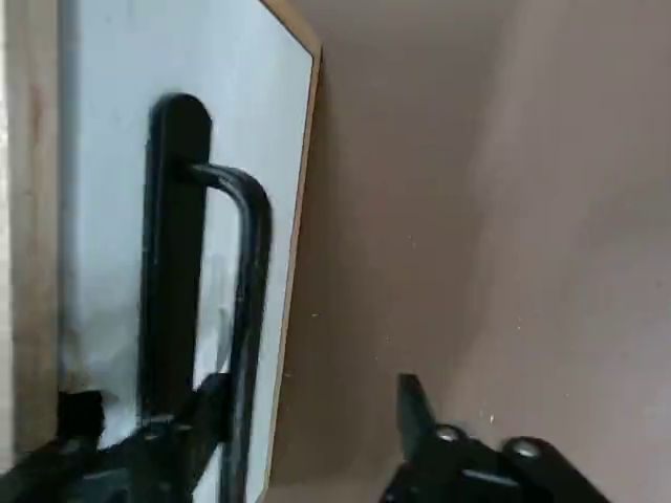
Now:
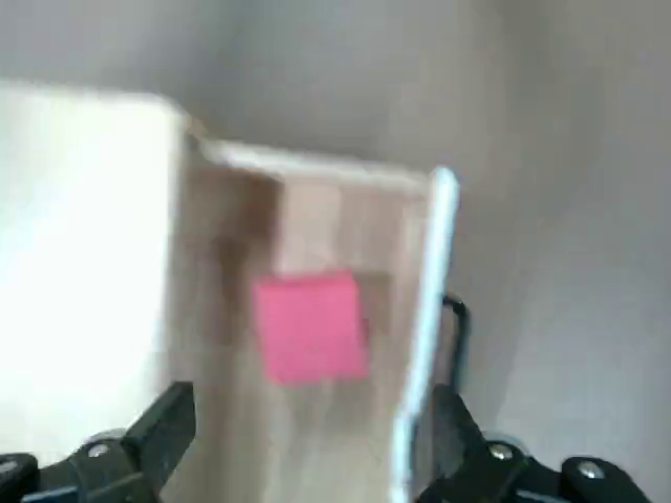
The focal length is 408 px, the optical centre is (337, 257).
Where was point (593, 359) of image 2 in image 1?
out of view
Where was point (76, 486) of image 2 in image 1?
on the gripper
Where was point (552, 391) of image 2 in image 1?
out of view
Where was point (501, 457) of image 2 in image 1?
on the gripper
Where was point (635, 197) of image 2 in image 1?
out of view
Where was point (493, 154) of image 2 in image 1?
out of view
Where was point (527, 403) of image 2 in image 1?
out of view
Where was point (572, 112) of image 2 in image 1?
out of view
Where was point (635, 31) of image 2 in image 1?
out of view
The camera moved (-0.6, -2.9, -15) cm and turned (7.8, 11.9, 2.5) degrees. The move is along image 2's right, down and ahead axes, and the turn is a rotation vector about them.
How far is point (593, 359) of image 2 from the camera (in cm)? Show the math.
Match in image 1: out of view, so can't triangulate
Estimated depth: about 37.3 cm
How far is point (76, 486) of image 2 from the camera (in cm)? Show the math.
Match in image 1: it moves with the camera, so can't triangulate
Estimated depth: about 8.6 cm
